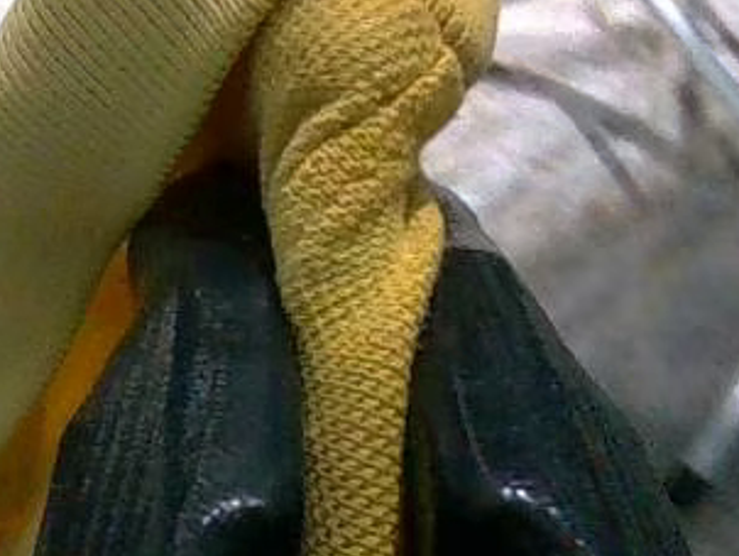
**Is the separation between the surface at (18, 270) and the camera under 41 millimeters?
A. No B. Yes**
A

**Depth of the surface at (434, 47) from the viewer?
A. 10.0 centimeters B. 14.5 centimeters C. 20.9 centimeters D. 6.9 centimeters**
D

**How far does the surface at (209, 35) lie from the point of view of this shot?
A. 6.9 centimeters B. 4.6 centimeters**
A

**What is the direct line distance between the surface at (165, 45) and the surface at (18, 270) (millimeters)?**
31 millimeters.

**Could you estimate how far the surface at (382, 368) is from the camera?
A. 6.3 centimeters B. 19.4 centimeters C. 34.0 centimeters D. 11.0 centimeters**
A

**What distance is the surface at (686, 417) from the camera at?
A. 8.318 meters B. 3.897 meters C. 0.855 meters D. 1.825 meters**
C

